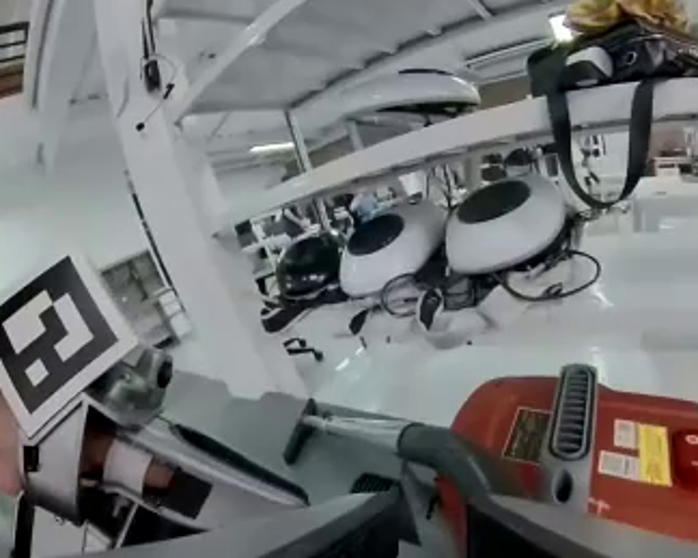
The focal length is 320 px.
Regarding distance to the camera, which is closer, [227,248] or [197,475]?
[197,475]

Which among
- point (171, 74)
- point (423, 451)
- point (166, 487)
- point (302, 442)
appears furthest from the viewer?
point (171, 74)

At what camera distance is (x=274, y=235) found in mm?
5521

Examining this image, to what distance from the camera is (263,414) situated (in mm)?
1212

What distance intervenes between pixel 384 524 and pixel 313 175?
800 mm

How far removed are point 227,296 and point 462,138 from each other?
103.2 cm

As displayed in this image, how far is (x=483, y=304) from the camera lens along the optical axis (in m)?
0.617

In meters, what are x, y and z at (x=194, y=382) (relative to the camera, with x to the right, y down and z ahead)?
(-0.891, 0.553, 1.778)

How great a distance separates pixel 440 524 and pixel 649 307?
1.771 feet

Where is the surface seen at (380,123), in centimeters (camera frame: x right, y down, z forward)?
(7.5, -44.6, 91.1)

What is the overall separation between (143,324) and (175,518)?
4.605 m

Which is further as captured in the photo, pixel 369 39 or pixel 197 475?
pixel 369 39

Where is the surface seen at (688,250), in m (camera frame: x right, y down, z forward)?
(0.843, -0.111, 0.551)

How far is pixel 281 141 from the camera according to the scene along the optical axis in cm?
590.9

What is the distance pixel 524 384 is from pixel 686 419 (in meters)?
0.155

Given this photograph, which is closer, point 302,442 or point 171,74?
point 302,442

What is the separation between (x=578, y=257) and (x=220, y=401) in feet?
5.004

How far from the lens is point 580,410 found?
178 mm

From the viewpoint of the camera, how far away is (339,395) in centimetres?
143.8

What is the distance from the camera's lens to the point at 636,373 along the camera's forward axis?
2.453 feet

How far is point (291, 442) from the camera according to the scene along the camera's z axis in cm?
95.0

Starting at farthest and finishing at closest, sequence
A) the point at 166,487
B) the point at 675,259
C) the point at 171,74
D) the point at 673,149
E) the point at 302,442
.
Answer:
the point at 673,149 > the point at 171,74 > the point at 302,442 > the point at 675,259 > the point at 166,487

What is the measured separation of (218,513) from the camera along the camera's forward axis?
0.416ft
